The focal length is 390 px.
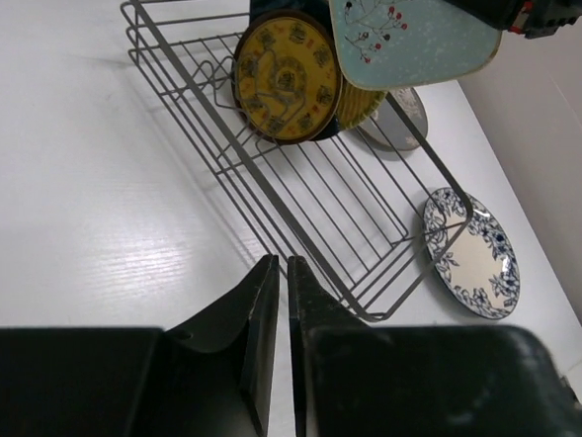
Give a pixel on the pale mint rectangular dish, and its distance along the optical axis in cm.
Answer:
[413, 31], 31.7 cm

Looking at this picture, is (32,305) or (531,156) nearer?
(32,305)

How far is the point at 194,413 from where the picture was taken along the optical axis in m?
0.055

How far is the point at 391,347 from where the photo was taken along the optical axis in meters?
0.033

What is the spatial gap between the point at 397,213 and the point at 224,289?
0.302m

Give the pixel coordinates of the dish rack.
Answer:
[374,317]

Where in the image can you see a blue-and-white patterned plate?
[472,253]

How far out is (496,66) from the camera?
2.786 feet

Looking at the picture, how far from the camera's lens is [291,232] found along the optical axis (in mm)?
462

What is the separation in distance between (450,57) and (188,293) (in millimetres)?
310

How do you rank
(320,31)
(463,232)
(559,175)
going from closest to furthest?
(320,31) < (463,232) < (559,175)

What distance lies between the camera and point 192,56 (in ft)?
1.649

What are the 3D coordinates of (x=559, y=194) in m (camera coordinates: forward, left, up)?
(0.763, -0.542, 0.049)

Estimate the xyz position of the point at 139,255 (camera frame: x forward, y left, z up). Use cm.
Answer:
(36.4, 14.2, -3.5)

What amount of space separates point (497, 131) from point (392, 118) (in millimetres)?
352

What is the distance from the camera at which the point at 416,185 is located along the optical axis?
62.9 centimetres

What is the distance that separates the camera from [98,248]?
349 millimetres

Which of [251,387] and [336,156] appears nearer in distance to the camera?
[251,387]

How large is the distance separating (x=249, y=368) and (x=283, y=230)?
372 millimetres

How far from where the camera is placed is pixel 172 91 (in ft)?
1.514
